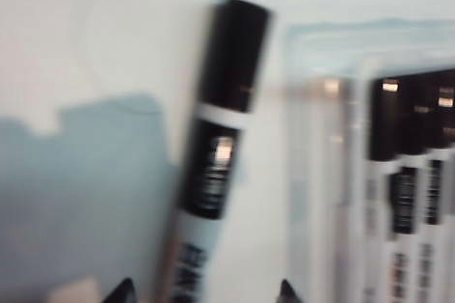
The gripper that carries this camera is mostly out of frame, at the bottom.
Do you know how far the fingertips are from the black cap at x=241, y=21, in inches? Reply in plain English.

Distance from the claw tips to the black cap at x=241, y=21 is estimated at 2.8 in.

